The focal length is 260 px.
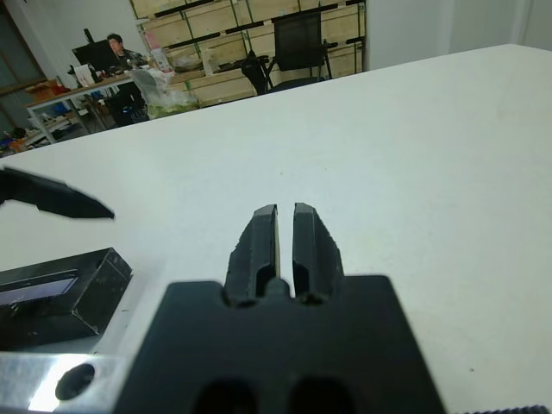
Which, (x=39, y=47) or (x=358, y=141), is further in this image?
(x=39, y=47)

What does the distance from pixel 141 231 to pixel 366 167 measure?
0.23m

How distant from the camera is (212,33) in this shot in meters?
2.47

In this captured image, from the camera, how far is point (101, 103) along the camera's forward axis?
3.56 meters

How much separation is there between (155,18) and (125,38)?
1.13 meters

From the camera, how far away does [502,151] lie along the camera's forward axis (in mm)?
232

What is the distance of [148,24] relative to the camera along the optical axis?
2467 millimetres

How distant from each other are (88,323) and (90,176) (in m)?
0.34

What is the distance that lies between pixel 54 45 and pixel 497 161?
16.800ft

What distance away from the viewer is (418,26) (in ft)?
6.90

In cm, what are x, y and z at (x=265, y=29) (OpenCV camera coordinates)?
(-17.6, -170.4, 226.4)

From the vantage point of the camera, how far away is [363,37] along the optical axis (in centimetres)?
224.8

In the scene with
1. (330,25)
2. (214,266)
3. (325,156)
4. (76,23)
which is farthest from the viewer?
(76,23)

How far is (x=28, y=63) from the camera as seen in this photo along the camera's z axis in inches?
142.07

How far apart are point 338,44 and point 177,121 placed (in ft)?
7.61

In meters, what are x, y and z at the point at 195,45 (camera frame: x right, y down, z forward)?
(-0.892, -1.753, 2.533)

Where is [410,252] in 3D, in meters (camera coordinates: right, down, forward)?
(0.080, 0.020, 0.164)

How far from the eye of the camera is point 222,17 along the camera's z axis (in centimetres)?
238.8

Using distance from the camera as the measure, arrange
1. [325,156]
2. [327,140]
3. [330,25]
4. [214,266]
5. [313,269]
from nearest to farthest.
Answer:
[313,269]
[214,266]
[325,156]
[327,140]
[330,25]

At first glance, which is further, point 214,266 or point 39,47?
point 39,47

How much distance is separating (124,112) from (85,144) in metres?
3.50

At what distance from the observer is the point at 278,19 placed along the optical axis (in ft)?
7.19

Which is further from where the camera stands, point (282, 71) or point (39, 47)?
point (39, 47)
